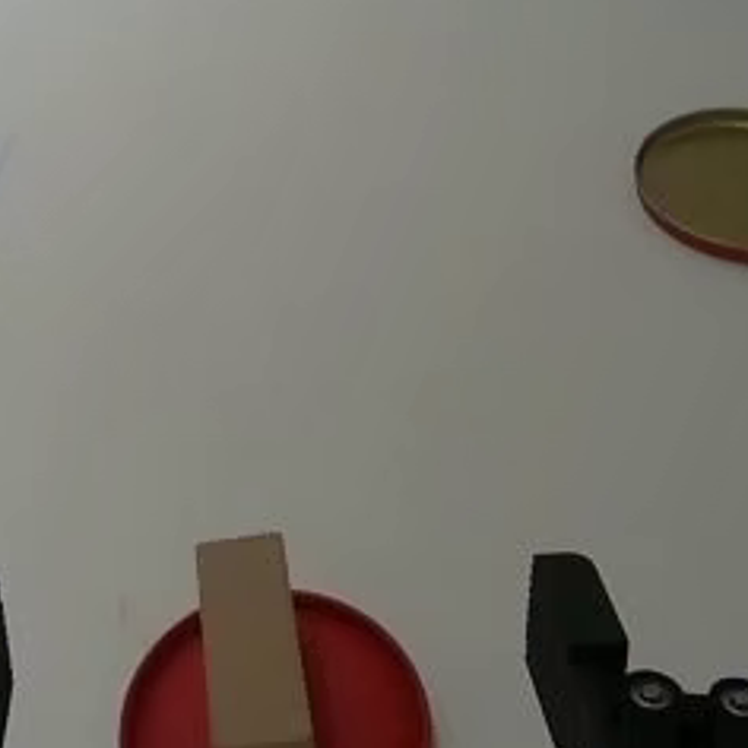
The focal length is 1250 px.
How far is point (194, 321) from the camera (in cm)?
35.1
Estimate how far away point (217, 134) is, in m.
0.406
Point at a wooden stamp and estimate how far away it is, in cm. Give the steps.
Pixel: (255, 683)
Edges: (207, 685), (305, 672)
Apparent span = sqrt((305 - 207)^2 + (685 - 672)^2) = 99 px
Physical span: about 1.8 cm
Distance from the camera = focal length * physical span / apparent span = 1250 * 1.8 / 99 = 22.7 cm
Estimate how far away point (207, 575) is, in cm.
24.9
